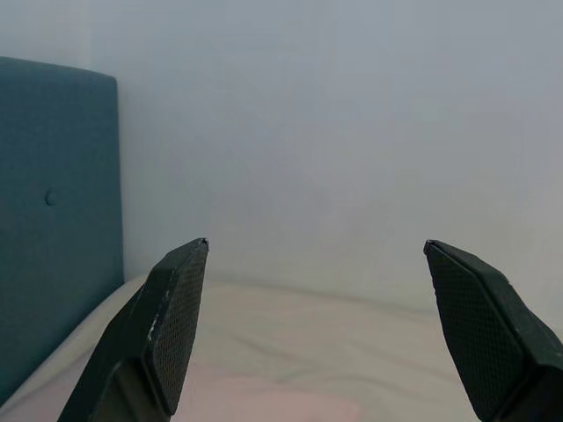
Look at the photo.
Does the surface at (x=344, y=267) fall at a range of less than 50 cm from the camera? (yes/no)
no
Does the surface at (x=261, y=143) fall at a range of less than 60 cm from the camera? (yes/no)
no
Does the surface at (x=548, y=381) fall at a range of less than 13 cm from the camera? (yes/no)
yes
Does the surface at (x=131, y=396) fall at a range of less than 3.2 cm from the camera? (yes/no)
no
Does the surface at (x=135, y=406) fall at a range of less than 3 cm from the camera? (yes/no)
no
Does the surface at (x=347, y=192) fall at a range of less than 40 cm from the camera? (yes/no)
no
